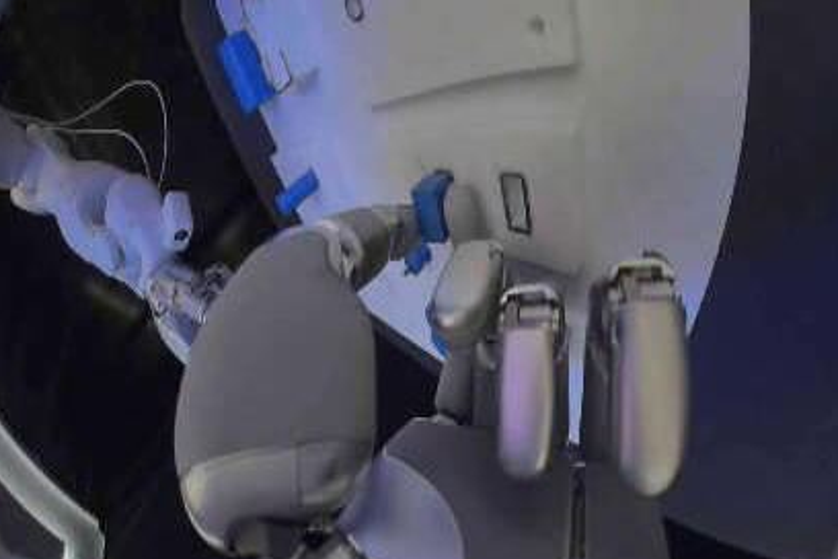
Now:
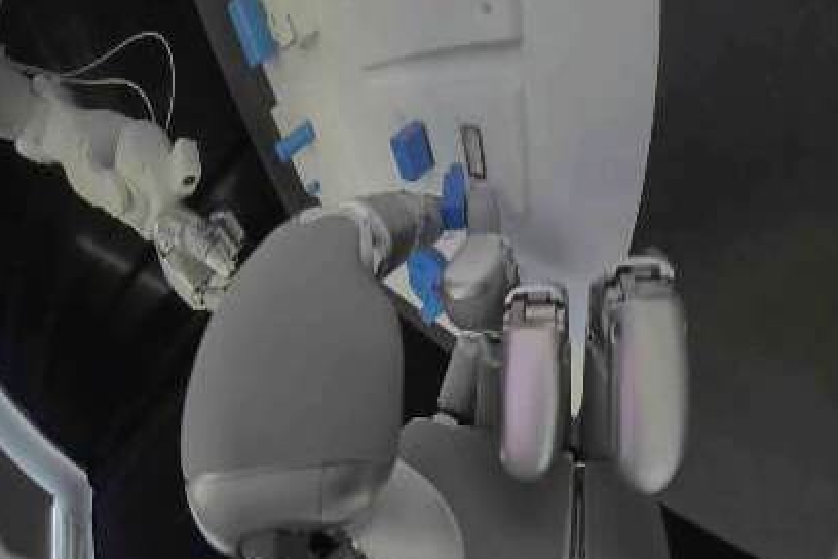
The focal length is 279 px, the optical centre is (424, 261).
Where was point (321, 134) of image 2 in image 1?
[325, 184]
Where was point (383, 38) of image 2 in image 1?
[397, 70]
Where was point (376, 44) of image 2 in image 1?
[389, 78]
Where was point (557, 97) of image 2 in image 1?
[623, 134]
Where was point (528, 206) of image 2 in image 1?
[582, 261]
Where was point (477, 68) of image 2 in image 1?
[520, 101]
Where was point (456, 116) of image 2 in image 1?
[494, 161]
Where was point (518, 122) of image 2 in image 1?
[576, 166]
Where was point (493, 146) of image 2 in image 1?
[542, 195]
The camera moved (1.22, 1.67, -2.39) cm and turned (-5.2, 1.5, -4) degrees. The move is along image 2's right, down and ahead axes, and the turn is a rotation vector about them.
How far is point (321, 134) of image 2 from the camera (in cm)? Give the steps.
Same point in image 1: (325, 184)
Lens distortion: too large to triangulate
Estimated depth ~ 25.2 cm
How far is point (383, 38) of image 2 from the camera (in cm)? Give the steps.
Same point in image 1: (397, 70)
Lens distortion: too large to triangulate
Estimated depth ~ 13.0 cm
